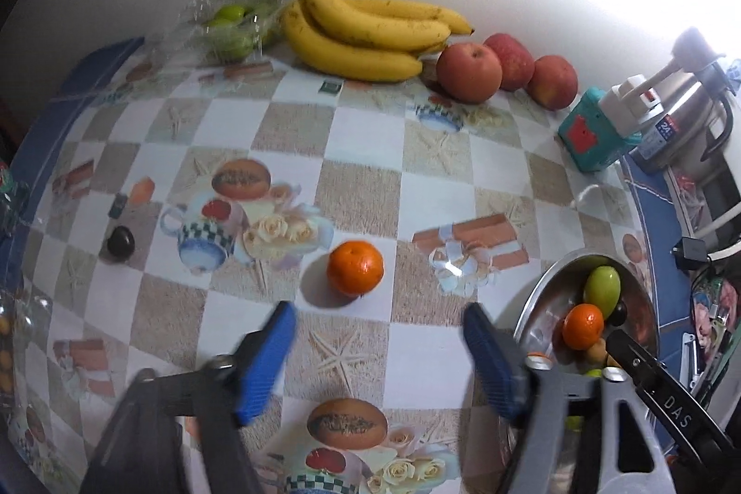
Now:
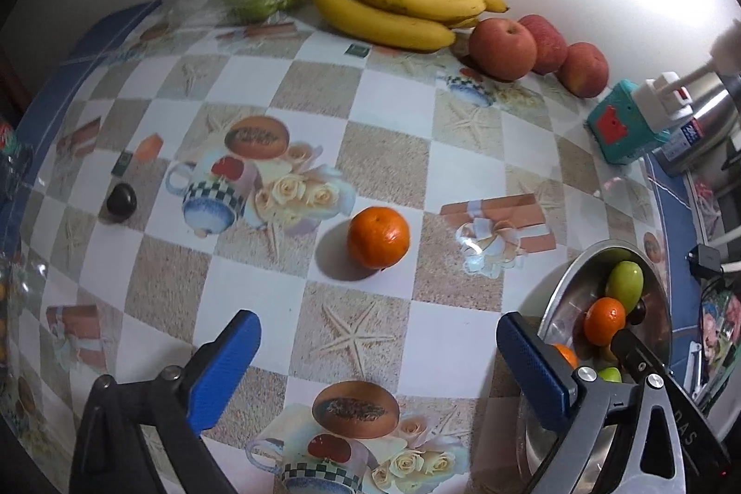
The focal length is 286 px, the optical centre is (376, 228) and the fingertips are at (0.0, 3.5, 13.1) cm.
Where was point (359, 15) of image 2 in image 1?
[330, 51]
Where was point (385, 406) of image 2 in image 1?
[374, 419]
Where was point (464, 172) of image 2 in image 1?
[435, 199]
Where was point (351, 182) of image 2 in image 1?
[328, 218]
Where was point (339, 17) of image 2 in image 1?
[312, 54]
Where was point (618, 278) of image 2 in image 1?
[594, 284]
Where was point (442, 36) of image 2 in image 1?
[410, 66]
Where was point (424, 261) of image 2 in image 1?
[400, 286]
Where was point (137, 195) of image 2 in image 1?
[134, 236]
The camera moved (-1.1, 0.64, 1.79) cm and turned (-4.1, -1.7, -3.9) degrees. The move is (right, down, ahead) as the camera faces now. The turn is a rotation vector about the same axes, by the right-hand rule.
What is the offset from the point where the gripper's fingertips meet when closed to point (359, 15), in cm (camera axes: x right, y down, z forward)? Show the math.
Same point in image 1: (330, 51)
Lens distortion: too large to triangulate
Depth ≈ 22.1 cm
Right of the camera ≈ -1.7 cm
Down from the camera ≈ -20.9 cm
Offset = (right, down, depth) − fingertips = (-1.7, -20.9, 22.1) − (0.0, 3.5, 13.1) = (-1.7, -24.4, 9.0) cm
Would closing now pinch that exact spot? no
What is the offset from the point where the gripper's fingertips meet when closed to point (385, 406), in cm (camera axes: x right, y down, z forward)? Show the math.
Same point in image 1: (374, 419)
Lens distortion: too large to triangulate
Depth ≈ 15.2 cm
Right of the camera ≈ 0.6 cm
Down from the camera ≈ 11.0 cm
Offset = (right, down, depth) − fingertips = (0.6, 11.0, 15.2) − (0.0, 3.5, 13.1) = (0.6, 7.5, 2.1) cm
Would closing now pinch that exact spot? no
